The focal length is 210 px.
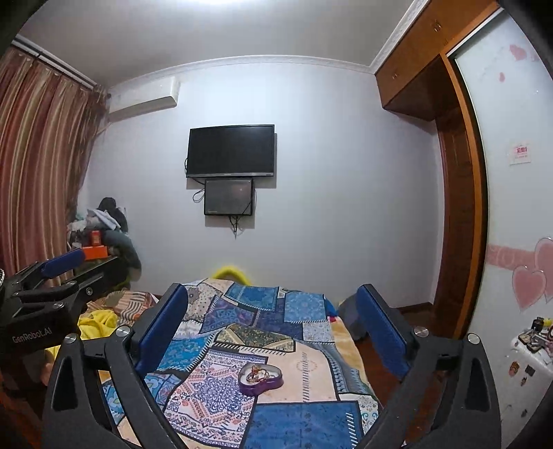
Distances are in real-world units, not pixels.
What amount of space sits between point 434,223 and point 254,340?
2.07 metres

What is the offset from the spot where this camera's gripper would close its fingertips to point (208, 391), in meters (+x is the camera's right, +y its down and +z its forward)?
(-0.134, 0.322, 0.226)

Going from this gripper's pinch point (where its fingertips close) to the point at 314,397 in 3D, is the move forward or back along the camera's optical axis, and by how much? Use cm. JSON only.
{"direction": "forward", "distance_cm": 19.8}

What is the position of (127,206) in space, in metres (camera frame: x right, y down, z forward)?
(-1.351, -0.209, 1.708)

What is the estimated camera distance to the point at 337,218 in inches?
66.62

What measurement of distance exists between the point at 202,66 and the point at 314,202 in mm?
1777

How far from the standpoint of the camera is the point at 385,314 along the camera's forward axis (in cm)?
9.2

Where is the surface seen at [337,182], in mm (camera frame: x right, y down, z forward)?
(566, -383, 1675)

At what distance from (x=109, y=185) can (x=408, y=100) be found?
296.7cm

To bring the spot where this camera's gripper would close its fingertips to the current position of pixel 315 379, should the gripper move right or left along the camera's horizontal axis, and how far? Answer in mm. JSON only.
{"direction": "right", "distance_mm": 106}

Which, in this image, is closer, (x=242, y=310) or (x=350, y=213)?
(x=242, y=310)

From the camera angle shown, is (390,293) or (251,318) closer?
(251,318)

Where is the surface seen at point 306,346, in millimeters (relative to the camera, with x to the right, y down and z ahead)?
(111, 355, 567)

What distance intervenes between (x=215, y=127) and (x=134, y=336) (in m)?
1.80

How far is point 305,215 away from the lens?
5.560ft

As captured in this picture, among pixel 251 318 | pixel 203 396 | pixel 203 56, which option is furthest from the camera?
pixel 203 56

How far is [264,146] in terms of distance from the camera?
62.97 inches

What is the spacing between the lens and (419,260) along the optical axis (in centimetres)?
170.9

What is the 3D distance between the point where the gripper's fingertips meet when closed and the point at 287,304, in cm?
91.8

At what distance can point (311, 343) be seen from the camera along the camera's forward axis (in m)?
0.72

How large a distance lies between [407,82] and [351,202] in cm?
116.8

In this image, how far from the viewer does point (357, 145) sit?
1655mm

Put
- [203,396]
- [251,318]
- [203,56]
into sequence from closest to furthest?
1. [203,396]
2. [251,318]
3. [203,56]

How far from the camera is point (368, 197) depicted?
1.68 metres

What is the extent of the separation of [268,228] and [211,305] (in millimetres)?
958

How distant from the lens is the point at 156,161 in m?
1.69
